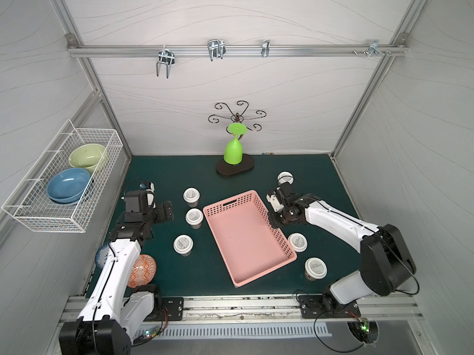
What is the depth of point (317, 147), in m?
1.259
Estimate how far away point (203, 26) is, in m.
0.784
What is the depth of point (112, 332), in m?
0.377
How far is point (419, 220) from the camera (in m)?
0.743
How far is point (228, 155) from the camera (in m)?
0.935
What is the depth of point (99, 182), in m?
0.676
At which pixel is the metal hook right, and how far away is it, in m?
(373, 47), 0.782 m
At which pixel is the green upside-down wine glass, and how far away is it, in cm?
(233, 150), 92.4 cm
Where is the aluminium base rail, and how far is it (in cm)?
(196, 308), 76.4 cm
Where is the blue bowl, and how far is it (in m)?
(67, 186), 0.664 m
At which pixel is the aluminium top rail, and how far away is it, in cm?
(73, 50), 78.6 cm
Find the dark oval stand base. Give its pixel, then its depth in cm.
(223, 168), 117.0 cm
